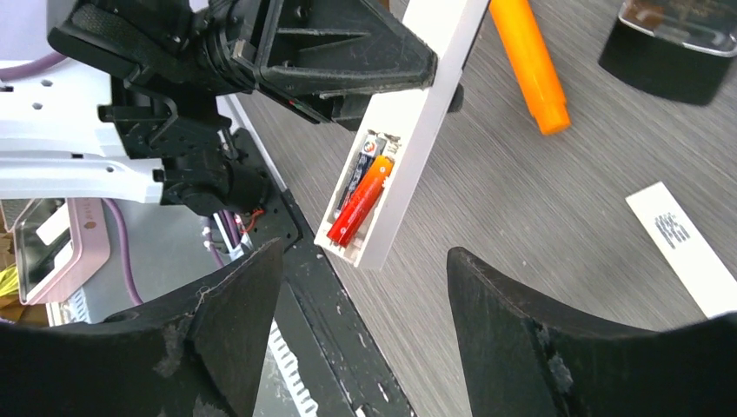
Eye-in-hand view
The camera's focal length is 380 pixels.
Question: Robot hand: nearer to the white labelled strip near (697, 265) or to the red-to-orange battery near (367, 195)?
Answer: The red-to-orange battery — that one's closer.

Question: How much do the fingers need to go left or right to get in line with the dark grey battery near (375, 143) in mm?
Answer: Maybe 5 millimeters right.

